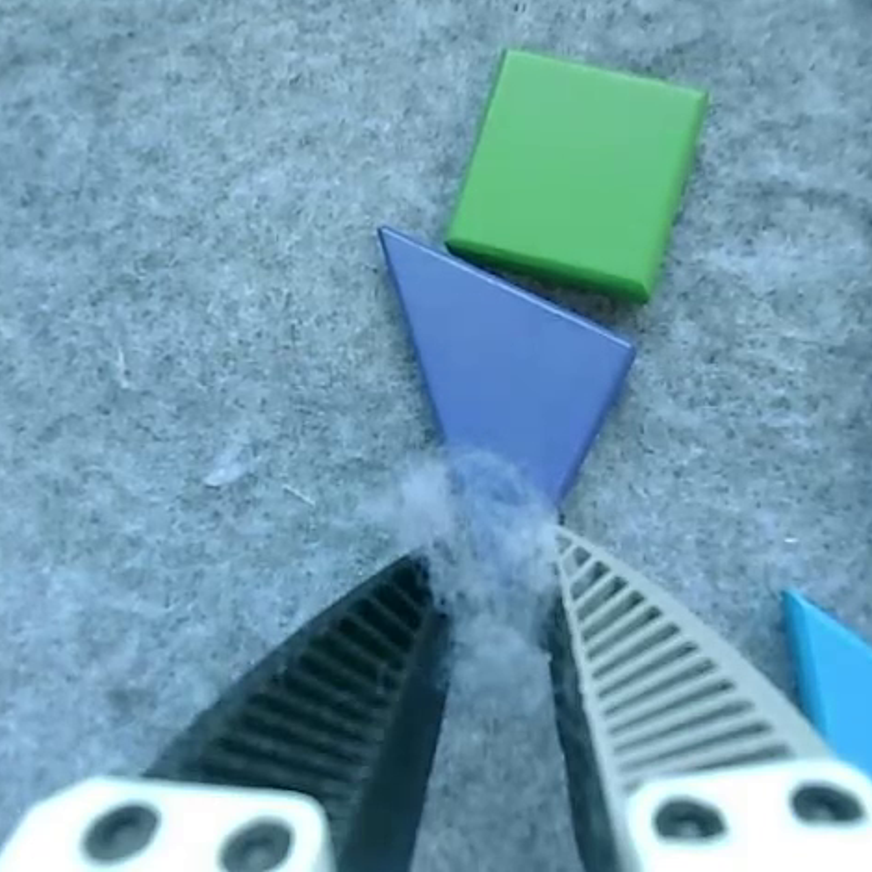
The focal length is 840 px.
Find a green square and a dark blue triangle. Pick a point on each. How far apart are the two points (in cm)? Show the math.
Green square: pixel (579, 167), depth ~ 13.3 cm
Dark blue triangle: pixel (511, 362), depth ~ 13.1 cm
Difference across the image ~ 3.3 cm
Depth difference = 13.3 - 13.1 = 0.2 cm
Total distance = sqrt(difference across the image**2 + depth difference**2) = sqrt(3.3**2 + 0.2**2) = 3.3 cm
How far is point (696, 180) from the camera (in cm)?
14.1
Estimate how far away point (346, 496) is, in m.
0.139
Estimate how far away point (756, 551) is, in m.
0.132
